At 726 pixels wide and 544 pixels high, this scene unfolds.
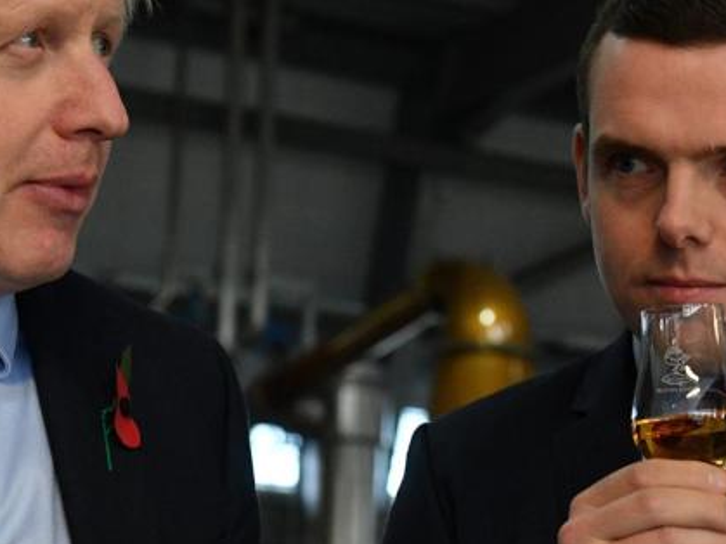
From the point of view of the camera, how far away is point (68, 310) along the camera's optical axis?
2.28 metres

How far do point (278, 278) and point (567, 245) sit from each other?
6.77 ft

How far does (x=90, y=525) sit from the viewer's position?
81.3 inches

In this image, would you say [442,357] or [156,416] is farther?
[442,357]

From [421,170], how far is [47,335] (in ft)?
28.6

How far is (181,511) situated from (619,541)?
2.02ft

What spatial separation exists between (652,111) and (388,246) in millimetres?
8787

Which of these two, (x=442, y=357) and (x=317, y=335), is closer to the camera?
(x=442, y=357)

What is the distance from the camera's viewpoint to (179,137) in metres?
9.67

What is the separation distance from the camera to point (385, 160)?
1072 cm

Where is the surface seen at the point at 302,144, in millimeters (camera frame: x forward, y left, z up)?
(10387, 340, 713)

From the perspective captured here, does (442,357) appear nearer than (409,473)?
No

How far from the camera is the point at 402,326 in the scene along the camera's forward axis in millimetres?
8962

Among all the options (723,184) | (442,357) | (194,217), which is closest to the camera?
(723,184)

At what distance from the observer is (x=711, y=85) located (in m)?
2.14

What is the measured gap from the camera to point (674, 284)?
2090 mm

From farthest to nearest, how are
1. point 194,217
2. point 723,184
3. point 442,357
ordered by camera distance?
point 194,217 > point 442,357 > point 723,184

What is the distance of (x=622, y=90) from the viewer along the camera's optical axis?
2171 mm

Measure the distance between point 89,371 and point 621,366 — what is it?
68 cm

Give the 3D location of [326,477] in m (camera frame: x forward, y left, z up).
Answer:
(9.43, 0.19, -1.05)

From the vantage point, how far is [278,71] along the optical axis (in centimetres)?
1040

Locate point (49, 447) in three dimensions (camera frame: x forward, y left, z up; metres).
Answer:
(2.13, 0.36, -0.20)

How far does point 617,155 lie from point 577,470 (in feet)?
1.32
